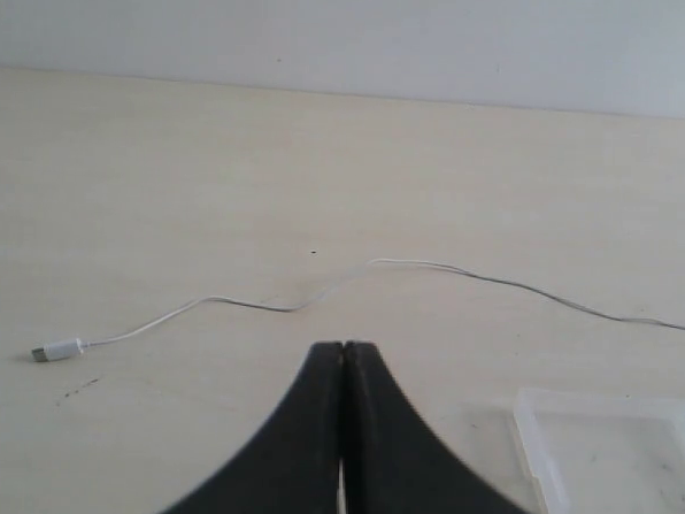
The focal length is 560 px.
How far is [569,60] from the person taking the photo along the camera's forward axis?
66.1 cm

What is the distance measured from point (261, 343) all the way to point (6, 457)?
0.14m

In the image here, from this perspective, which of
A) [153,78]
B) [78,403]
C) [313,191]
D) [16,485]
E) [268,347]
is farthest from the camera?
[153,78]

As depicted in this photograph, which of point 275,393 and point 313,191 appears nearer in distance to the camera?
point 275,393

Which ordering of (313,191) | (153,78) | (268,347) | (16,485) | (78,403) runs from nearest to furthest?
(16,485) < (78,403) < (268,347) < (313,191) < (153,78)

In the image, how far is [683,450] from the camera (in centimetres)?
32.5

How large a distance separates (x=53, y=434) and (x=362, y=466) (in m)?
0.28

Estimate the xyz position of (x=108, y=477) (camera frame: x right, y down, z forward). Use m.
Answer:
(-0.114, 0.107, 0.284)

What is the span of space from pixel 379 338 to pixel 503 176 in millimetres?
263

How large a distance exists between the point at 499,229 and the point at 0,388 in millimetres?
370

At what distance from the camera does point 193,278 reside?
1.307ft

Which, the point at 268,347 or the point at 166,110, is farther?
the point at 166,110

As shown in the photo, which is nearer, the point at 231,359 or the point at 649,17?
the point at 231,359

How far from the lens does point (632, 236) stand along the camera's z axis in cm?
48.6

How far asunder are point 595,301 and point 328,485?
1.286 ft

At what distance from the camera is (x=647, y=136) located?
654mm

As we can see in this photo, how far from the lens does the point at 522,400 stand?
335mm

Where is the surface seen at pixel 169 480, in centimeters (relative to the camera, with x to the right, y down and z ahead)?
(-8.5, 10.9, 28.6)

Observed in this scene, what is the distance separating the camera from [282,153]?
0.55m

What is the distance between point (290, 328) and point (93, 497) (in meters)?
0.14

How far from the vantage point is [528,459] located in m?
0.31

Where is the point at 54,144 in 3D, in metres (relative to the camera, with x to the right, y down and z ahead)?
(-0.267, -0.105, 0.526)

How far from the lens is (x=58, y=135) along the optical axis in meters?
0.54
